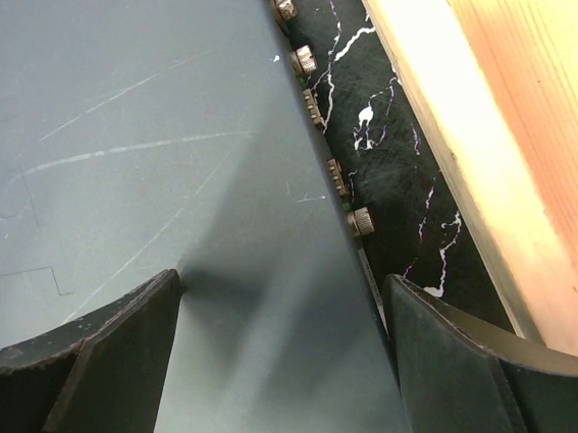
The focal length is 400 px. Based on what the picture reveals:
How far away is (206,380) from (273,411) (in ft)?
0.091

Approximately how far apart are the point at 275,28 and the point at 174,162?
0.060 meters

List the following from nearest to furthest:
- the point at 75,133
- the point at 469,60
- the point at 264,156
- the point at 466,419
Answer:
the point at 466,419 → the point at 469,60 → the point at 264,156 → the point at 75,133

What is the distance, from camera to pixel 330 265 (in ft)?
0.443

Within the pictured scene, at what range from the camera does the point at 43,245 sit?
0.168 m

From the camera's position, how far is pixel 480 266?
16.0 cm

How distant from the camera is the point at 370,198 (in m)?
0.173

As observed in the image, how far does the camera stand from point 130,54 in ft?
0.502

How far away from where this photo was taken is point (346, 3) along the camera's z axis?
174 mm

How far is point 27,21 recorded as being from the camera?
0.553 ft

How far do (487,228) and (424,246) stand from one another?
53 mm

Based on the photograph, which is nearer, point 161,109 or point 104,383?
point 104,383

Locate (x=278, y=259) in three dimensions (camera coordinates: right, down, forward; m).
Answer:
(-0.004, 0.015, 0.139)

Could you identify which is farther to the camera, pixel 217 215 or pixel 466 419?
pixel 217 215

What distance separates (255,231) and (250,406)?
6.4cm

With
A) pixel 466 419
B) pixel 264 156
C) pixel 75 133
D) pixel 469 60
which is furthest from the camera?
pixel 75 133

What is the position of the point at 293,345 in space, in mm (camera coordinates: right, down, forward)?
(1, 45, 138)

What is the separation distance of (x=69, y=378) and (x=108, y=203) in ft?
0.330

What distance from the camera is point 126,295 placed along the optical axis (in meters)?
0.113

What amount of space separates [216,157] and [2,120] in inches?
4.15

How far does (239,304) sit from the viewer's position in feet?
0.470

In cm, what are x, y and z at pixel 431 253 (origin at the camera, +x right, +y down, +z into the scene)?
(5.9, 1.5, 16.6)

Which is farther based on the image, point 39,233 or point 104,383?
point 39,233
